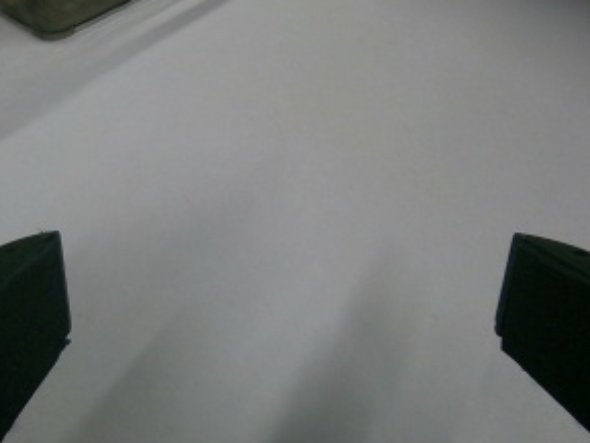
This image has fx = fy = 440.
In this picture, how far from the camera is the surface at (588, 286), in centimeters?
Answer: 7.2cm
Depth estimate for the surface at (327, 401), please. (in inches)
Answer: 5.0in
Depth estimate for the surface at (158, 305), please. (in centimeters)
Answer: 13.1cm
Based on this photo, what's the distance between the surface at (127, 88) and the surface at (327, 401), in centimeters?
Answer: 14.6cm
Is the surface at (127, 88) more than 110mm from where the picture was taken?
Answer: yes
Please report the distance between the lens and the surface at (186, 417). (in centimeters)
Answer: 11.5cm
